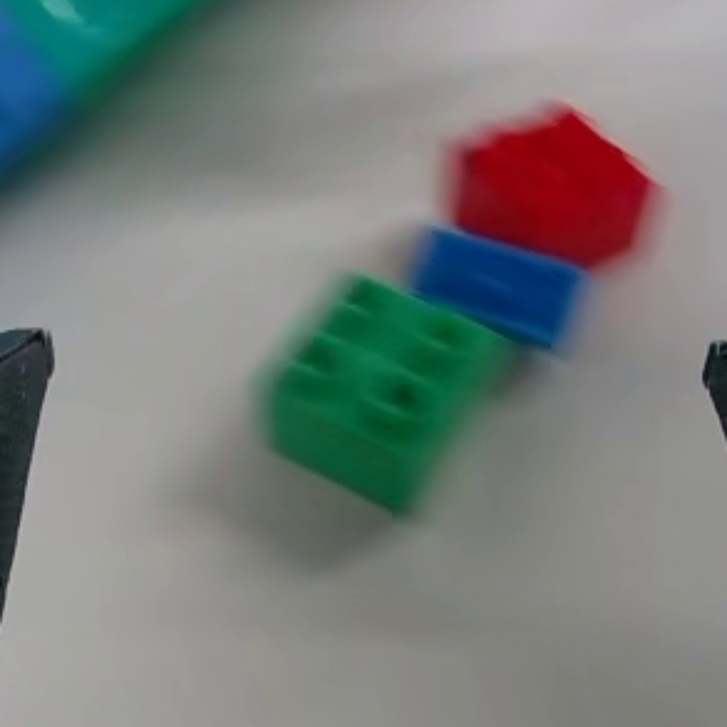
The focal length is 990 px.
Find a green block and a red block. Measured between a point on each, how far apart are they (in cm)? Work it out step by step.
Green block: pixel (380, 380), depth ~ 16.8 cm
Red block: pixel (547, 187), depth ~ 20.3 cm
Gap across the image ~ 5.3 cm
Depth gap = 20.3 - 16.8 = 3.5 cm
Distance = sqrt(gap across the image**2 + depth gap**2) = sqrt(5.3**2 + 3.5**2) = 6.4 cm
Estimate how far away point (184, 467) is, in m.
0.180
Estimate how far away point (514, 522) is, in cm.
16.8
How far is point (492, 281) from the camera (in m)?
0.193
